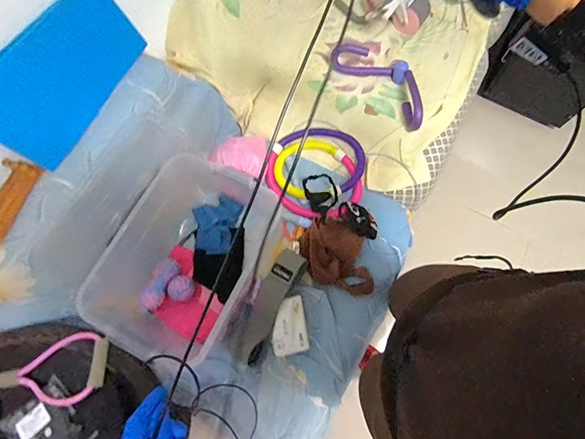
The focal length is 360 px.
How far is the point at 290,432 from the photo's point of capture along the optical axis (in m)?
0.946

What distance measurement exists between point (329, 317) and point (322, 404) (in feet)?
0.716

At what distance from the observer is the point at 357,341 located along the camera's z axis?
100.2cm

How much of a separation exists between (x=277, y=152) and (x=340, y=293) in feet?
1.565

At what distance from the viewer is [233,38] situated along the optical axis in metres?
1.064

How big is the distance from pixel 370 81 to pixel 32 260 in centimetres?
107.2

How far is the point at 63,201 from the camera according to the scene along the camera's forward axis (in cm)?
88.2

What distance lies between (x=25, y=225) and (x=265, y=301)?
1.876ft

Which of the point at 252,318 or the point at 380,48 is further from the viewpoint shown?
the point at 380,48

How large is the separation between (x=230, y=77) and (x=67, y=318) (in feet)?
2.549

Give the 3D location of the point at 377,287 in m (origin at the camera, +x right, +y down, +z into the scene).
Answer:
(0.251, 0.195, 1.026)

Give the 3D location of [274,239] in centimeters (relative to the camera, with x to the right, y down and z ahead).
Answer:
(-4.6, 5.7, 108.0)

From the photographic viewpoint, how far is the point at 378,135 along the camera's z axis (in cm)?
114.4

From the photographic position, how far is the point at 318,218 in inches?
40.92

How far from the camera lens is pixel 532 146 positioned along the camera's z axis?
1.457 m

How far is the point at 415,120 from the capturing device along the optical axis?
111.3cm

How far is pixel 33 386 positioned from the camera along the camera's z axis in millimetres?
808

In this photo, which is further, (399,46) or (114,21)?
(399,46)

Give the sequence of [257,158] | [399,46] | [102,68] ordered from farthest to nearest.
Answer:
[399,46]
[257,158]
[102,68]

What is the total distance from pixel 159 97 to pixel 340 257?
2.104 feet

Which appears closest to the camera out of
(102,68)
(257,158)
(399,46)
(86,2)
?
(86,2)

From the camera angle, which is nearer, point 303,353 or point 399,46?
point 303,353

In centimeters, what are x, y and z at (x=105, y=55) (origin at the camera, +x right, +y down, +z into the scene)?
(-43.2, -38.6, 88.0)
